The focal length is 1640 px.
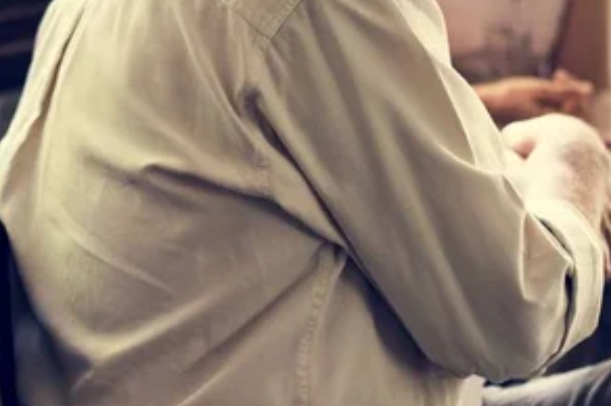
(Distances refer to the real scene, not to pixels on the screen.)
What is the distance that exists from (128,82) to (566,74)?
45.3 inches

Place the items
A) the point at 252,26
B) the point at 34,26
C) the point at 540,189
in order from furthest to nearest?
1. the point at 34,26
2. the point at 540,189
3. the point at 252,26

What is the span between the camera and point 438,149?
4.11ft

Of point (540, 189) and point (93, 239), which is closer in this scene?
point (93, 239)

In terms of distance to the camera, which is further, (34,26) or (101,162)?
(34,26)

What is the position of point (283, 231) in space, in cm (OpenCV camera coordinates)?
(-2, 2, 126)

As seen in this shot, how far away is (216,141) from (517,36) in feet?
3.74

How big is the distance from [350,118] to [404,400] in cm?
26

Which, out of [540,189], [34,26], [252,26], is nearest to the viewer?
[252,26]

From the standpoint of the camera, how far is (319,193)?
4.12 feet

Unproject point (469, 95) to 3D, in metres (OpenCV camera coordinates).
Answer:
(0.14, -0.09, 1.36)

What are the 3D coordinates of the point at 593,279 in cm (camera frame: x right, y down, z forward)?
(25, 7, 142)

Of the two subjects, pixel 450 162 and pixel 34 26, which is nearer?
pixel 450 162

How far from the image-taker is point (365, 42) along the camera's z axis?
4.10 feet

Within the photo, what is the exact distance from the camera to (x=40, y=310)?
4.34ft

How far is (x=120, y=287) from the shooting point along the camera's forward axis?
1269 mm

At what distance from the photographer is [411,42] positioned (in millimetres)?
1261

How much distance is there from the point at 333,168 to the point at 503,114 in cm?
94

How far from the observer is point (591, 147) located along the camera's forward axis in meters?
1.63

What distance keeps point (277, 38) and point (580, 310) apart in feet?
1.22

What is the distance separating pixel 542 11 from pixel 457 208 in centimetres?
111

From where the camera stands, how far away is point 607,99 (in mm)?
2335

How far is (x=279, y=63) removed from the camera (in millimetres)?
1237
